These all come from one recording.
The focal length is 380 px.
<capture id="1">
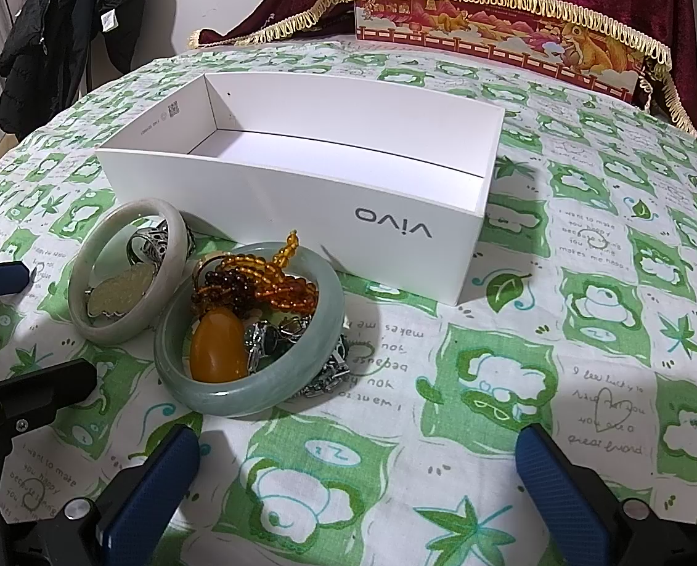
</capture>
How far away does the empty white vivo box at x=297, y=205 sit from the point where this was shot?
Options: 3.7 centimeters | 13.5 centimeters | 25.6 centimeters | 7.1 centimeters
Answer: 13.5 centimeters
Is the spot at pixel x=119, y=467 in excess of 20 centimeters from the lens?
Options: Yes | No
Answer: No
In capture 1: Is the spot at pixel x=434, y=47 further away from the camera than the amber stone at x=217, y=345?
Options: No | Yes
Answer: Yes
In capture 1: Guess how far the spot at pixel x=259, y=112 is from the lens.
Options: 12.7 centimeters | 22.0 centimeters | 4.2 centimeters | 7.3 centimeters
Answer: 22.0 centimeters
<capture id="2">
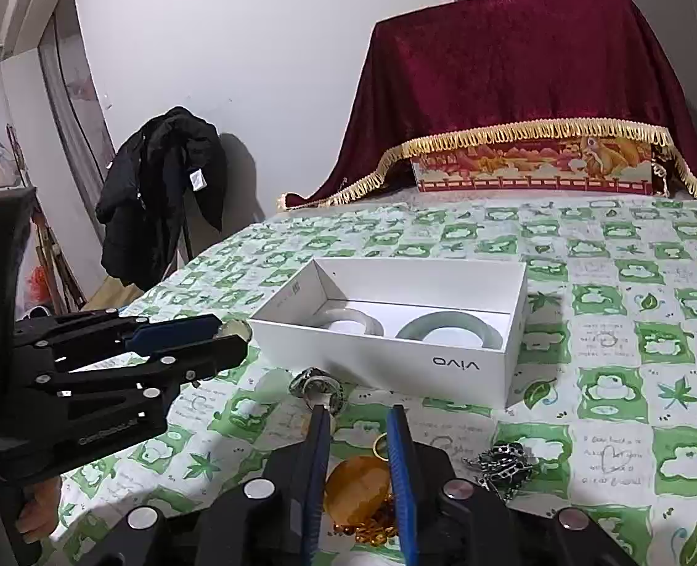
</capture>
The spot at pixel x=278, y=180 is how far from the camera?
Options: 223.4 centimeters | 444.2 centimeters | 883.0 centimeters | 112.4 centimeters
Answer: 112.4 centimeters
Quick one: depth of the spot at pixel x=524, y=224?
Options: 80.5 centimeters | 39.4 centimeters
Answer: 39.4 centimeters
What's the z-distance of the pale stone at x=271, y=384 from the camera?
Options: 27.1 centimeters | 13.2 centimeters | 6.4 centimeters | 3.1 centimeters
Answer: 27.1 centimeters
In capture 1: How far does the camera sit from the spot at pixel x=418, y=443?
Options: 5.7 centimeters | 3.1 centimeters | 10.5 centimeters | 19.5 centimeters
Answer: 10.5 centimeters
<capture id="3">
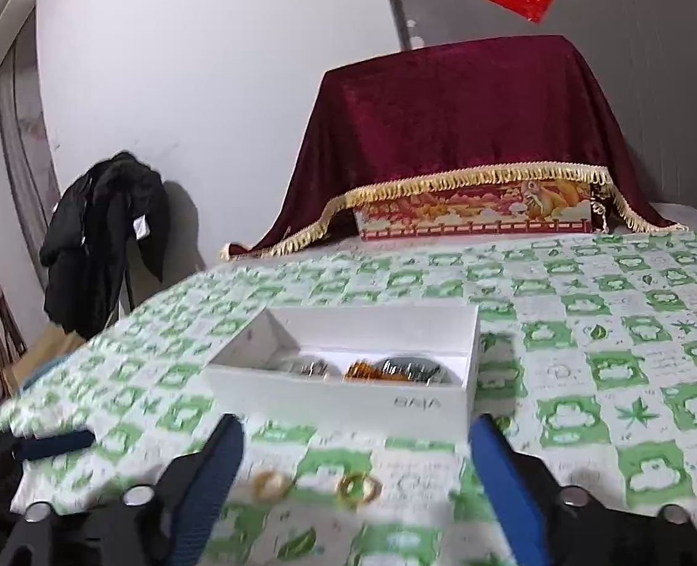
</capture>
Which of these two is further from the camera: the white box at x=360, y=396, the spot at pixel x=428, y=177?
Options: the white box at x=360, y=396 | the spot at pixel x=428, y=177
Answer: the spot at pixel x=428, y=177
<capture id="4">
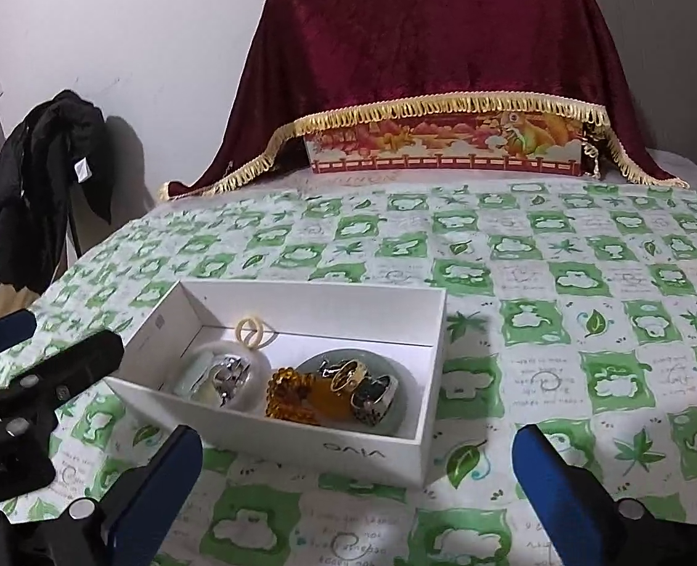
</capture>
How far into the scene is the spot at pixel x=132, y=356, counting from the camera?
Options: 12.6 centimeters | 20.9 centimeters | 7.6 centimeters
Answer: 20.9 centimeters
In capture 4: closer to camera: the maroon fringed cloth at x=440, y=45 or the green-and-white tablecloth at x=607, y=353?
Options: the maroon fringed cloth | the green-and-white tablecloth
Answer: the green-and-white tablecloth
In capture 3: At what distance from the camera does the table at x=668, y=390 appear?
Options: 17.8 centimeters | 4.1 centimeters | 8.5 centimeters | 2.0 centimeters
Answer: 17.8 centimeters
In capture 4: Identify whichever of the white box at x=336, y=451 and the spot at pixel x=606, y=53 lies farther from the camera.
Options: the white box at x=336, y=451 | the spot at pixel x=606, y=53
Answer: the spot at pixel x=606, y=53
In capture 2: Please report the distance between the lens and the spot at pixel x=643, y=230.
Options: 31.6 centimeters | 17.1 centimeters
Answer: 31.6 centimeters
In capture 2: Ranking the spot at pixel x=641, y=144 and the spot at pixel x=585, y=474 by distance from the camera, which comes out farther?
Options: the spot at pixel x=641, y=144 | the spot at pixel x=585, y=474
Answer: the spot at pixel x=641, y=144
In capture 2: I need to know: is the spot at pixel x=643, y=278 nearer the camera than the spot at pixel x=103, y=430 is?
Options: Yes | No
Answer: No
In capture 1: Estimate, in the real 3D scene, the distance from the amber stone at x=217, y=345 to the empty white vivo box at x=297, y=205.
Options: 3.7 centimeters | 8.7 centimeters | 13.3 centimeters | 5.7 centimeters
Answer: 5.7 centimeters
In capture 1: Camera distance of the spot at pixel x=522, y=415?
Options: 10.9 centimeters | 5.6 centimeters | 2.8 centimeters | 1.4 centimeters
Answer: 10.9 centimeters
